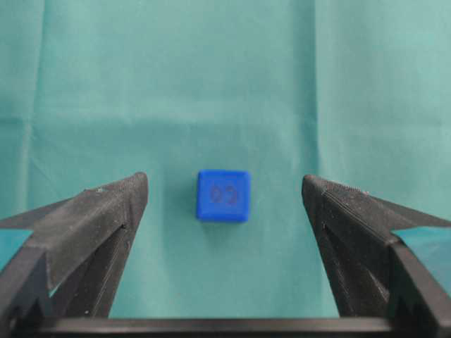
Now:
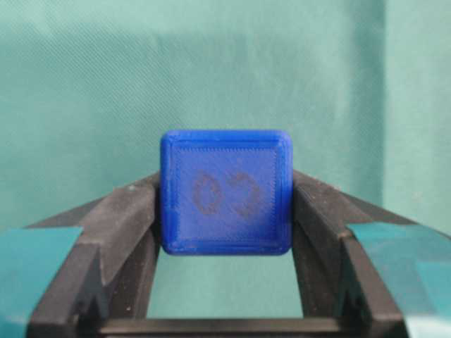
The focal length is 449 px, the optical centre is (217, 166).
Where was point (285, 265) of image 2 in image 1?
[261, 263]
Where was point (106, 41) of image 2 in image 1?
[162, 134]
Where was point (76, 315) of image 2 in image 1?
on the gripper
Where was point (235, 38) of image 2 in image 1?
[233, 133]
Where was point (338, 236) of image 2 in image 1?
on the gripper
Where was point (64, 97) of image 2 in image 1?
[137, 164]
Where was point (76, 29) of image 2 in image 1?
[145, 127]
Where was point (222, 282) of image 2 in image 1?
[225, 273]
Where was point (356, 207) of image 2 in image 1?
on the gripper
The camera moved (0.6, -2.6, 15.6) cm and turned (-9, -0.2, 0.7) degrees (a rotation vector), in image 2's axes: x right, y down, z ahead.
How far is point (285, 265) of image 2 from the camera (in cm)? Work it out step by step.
Match in image 1: (261, 263)
Lens distortion: small
With the camera's turn undone = (261, 263) rotated by (9, 0.2, -0.7) degrees = (262, 191)
Shift in y = 191 - 265 = -74 px
Pixels from centre = 191 - 166 = 25 px
Depth = (focal length · move down - pixels from centre · move ahead) / shift = (449 · (-2.6) - 25 · 15.6) / (-74) = (-1167.4 - 390) / (-74) = -1557.4 / (-74) = 21.0 cm
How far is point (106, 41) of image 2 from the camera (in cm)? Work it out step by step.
Match in image 1: (162, 134)
Lens distortion: small
With the camera's turn undone = (162, 134) rotated by (9, 0.2, -0.7) degrees = (161, 62)
Shift in x = 161 - 106 = 55 px
Pixels from centre = 161 - 217 = -56 px
Depth = (focal length · move right - pixels from centre · move ahead) / shift = (449 · 0.6 - (-56) · 15.6) / 55 = (269.4 - (-873.6)) / 55 = 1143 / 55 = 20.8 cm
